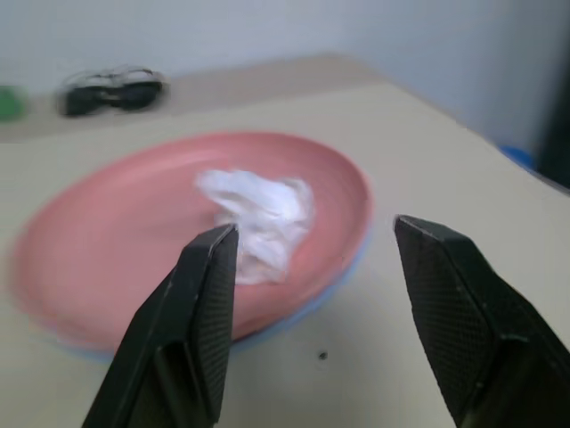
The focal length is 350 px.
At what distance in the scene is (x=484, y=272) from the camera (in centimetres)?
6.7

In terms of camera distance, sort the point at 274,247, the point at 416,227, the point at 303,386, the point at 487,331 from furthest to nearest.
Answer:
the point at 274,247, the point at 303,386, the point at 416,227, the point at 487,331

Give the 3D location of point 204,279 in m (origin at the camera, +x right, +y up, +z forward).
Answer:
(-0.015, -0.013, 0.069)

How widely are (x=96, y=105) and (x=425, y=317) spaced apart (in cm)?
50.3

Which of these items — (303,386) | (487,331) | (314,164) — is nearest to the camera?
(487,331)

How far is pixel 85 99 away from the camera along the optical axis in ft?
1.512

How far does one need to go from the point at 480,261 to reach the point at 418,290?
0.021 metres

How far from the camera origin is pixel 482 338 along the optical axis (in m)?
0.061

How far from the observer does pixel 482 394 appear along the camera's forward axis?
0.063m

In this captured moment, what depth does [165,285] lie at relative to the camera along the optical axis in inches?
2.70

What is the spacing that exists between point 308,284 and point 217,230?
0.266 ft

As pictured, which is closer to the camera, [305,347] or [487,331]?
[487,331]

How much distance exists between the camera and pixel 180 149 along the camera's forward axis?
0.933 feet

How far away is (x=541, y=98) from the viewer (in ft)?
2.697

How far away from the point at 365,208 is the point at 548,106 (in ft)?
2.963

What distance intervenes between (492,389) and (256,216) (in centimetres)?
13.2

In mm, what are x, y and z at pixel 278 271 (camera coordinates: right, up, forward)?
(-1, -29, 173)

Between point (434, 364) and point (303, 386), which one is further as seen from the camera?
point (303, 386)

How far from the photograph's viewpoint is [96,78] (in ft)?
1.799

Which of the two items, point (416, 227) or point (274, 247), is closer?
point (416, 227)

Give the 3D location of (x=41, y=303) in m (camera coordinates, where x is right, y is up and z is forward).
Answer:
(-0.114, -0.044, 0.166)

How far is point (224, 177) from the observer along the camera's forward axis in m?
0.181
